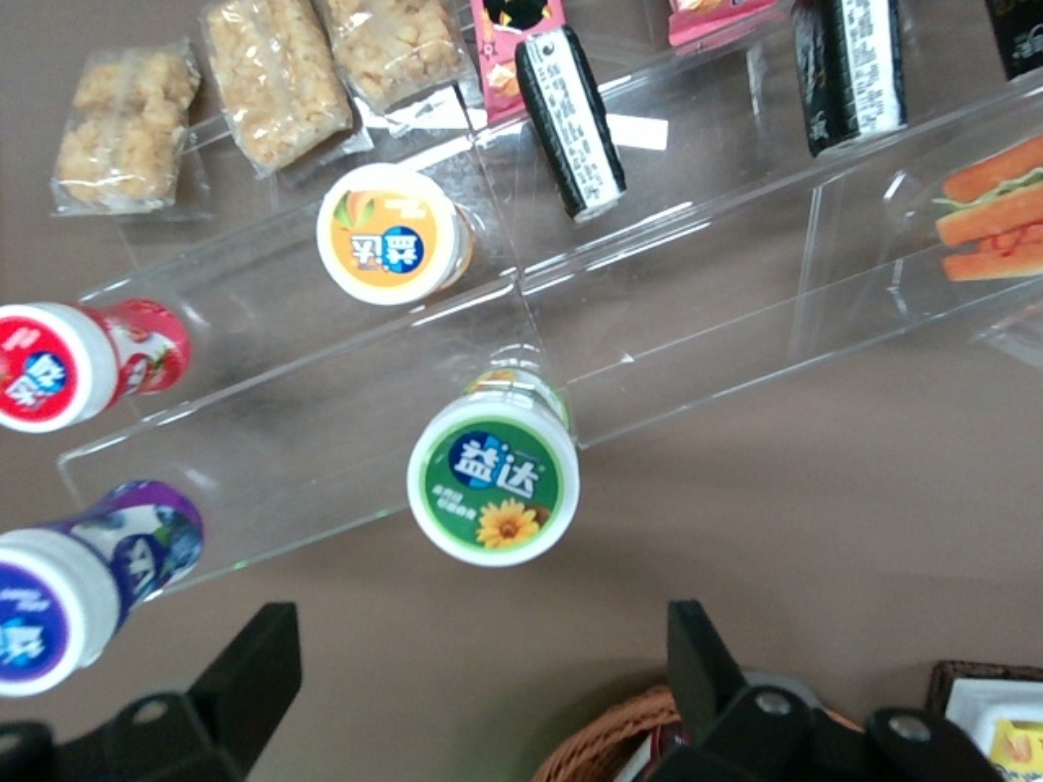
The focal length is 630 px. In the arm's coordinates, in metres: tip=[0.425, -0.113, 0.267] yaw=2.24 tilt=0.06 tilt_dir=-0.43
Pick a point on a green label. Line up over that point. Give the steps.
Green label: at (491, 473)
Where the gripper would land: (506, 537)
Error right in the picture ≈ -0.005 m
Error up in the picture ≈ 0.022 m
Picture right, in the arm's axes = (cos(yaw), sin(yaw)) = (cos(2.24), sin(2.24)) = (-0.620, 0.784)
Picture up, in the arm's axes = (-sin(yaw), cos(yaw)) = (-0.784, -0.620)
Move = error right × picture right + error up × picture up = -0.005 × (-0.620, 0.784) + 0.022 × (-0.784, -0.620) = (-0.014, -0.018) m
Target = tip + move = (0.425, -0.113) + (-0.014, -0.018) = (0.411, -0.131) m
Distance to move = √((-0.014)² + (-0.018)²) = 0.023 m
Lined up already (within 0.02 m)? 0.023 ≥ 0.02, so no
